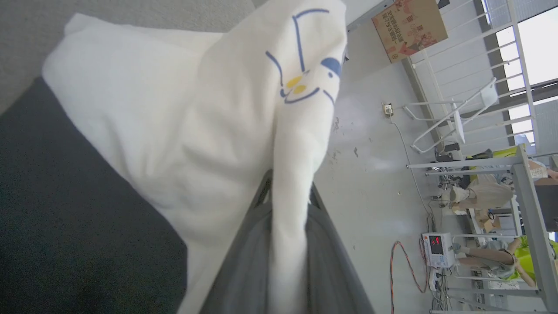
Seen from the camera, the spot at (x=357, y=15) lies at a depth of 111 centimetres.
